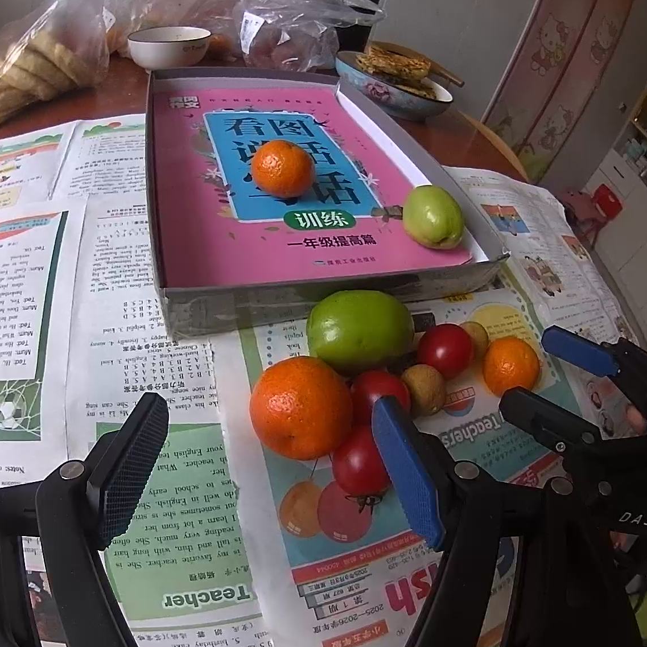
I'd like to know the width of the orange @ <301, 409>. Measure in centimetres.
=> 4.0 cm or so.
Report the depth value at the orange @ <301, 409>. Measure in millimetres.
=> 127 mm or so.
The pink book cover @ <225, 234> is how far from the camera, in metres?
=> Maybe 0.206 m.
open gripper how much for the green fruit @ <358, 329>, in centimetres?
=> I'd estimate 3.7 cm.
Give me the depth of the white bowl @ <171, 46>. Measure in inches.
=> Roughly 12.9 in.
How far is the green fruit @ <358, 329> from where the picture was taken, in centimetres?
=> It's 14.9 cm away.
